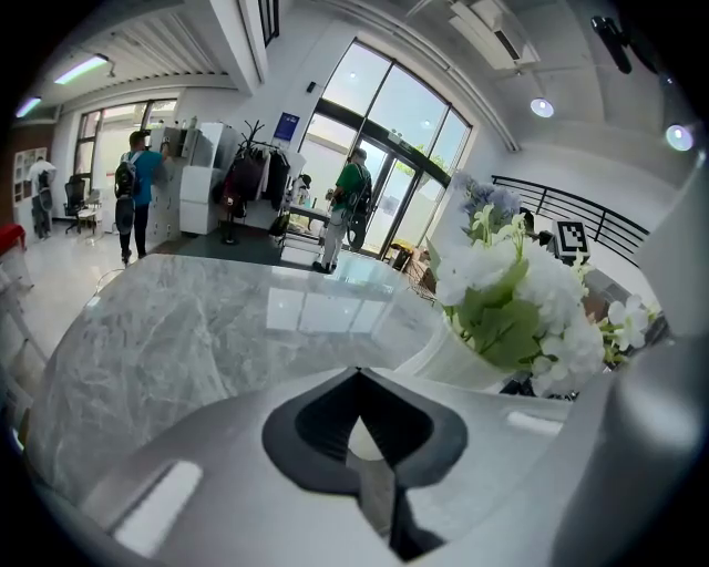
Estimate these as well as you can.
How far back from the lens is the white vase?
0.11m
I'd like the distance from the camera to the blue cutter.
I can't see the blue cutter here.
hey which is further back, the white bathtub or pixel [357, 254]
I can't tell, because I don't see any white bathtub.
